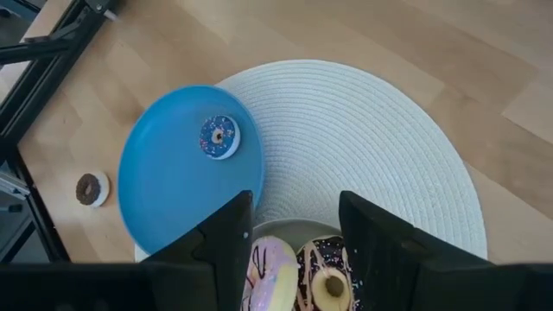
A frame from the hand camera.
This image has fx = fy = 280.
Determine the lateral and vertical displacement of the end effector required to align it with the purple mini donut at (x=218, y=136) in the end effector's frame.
In the gripper's own frame, pointing the fingers straight at the purple mini donut at (x=218, y=136) calls for a shift of 7.8 cm left and 3.5 cm down.

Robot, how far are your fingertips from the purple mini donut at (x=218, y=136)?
The fingertips are 22.2 cm from the purple mini donut at (x=218, y=136).

